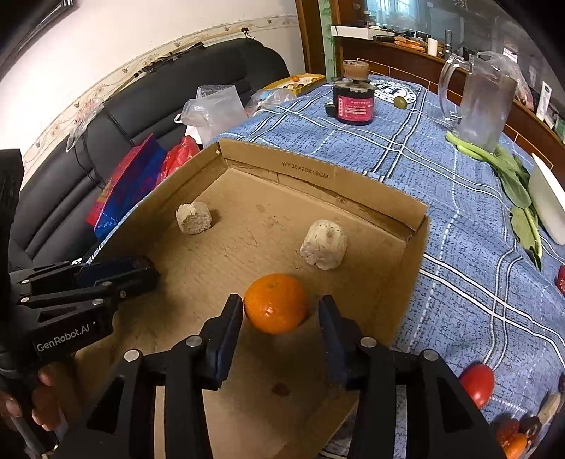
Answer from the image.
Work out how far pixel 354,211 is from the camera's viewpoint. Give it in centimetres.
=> Close to 16.3 cm.
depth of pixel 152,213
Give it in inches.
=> Approximately 6.9 in.
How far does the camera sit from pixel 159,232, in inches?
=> It's about 7.3 in away.
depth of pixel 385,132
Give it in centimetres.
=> Around 23.1 cm.
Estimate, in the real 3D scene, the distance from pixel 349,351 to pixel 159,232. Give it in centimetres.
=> Straight line: 18.9 cm.
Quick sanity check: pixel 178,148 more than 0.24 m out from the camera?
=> Yes.
